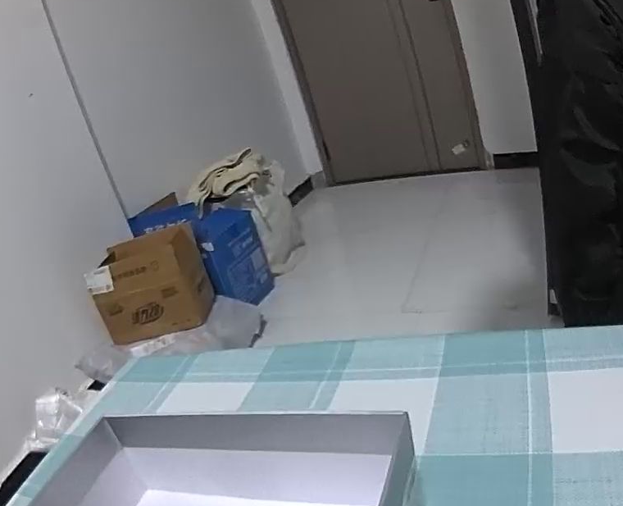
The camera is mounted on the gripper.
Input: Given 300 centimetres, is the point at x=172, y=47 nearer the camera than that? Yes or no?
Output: yes
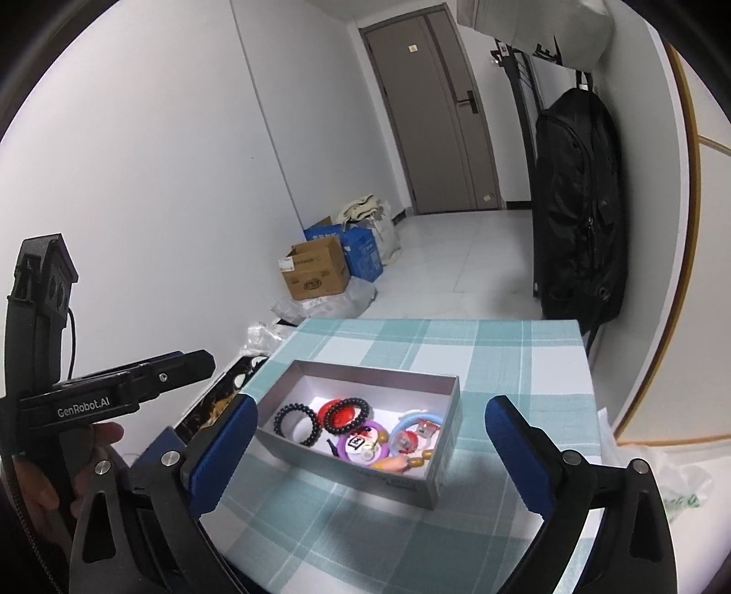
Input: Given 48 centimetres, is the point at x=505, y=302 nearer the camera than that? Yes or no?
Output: no
